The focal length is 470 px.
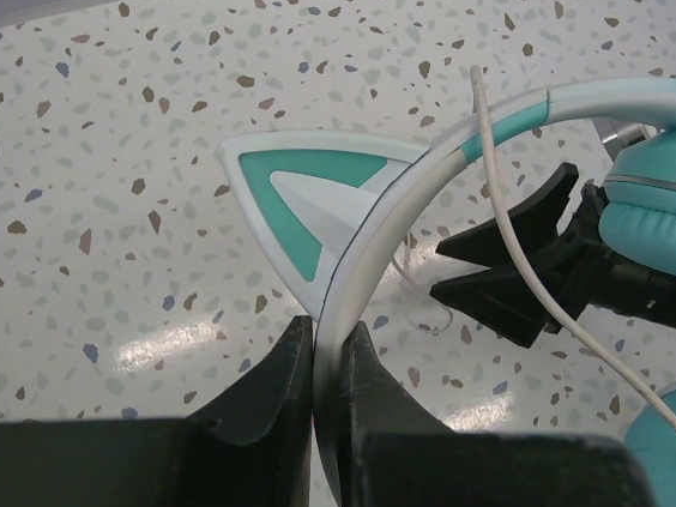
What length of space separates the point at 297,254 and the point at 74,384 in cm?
45.4

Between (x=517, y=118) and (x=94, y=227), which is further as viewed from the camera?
(x=94, y=227)

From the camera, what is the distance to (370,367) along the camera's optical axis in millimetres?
98

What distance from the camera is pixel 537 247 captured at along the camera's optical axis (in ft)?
1.21

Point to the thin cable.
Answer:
[507, 229]

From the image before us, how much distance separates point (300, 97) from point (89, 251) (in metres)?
0.29

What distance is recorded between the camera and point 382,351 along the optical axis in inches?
19.48

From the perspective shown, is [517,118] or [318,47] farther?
[318,47]

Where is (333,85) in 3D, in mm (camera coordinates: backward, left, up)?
(-559, 5, 202)

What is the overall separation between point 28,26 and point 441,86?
0.50 metres

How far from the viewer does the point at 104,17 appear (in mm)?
565

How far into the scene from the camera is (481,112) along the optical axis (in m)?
0.11

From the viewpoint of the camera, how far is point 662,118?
111 millimetres

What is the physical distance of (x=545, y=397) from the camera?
49.2cm

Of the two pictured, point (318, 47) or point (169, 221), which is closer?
point (169, 221)

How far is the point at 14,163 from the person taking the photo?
0.52m

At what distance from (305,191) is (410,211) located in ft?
0.09

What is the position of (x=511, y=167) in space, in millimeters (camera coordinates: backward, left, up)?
(-548, -207, 103)
